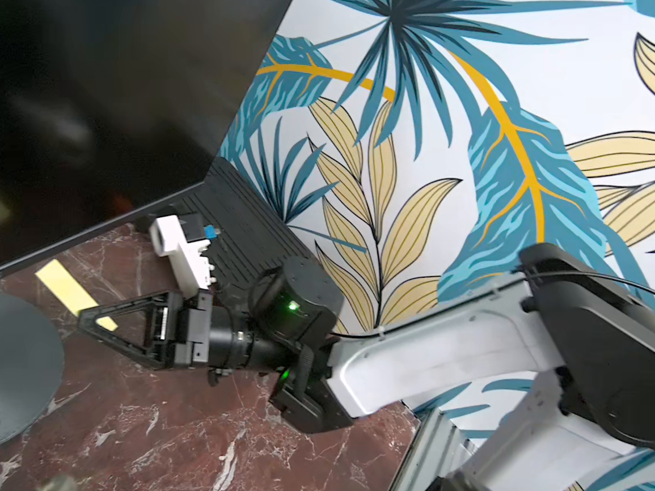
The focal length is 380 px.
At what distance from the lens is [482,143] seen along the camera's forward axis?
64.7cm

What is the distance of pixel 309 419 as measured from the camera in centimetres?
36.3

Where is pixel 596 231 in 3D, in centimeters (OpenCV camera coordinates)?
(36.3, -1.4, 61.1)

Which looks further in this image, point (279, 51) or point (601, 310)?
point (279, 51)

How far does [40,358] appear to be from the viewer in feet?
1.292

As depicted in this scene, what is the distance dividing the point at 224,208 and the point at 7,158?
493mm

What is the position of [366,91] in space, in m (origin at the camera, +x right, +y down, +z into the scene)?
(0.059, -0.249, 0.709)

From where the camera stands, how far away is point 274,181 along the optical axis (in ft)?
2.753

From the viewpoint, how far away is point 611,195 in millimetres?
595

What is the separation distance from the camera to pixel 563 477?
346 mm

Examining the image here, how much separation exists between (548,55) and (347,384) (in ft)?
1.655

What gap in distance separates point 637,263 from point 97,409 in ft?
2.390

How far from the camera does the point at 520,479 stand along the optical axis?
14.13 inches

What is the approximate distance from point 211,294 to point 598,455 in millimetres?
325

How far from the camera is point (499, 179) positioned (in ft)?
2.126

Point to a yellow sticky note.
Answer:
(67, 290)

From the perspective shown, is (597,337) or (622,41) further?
(622,41)
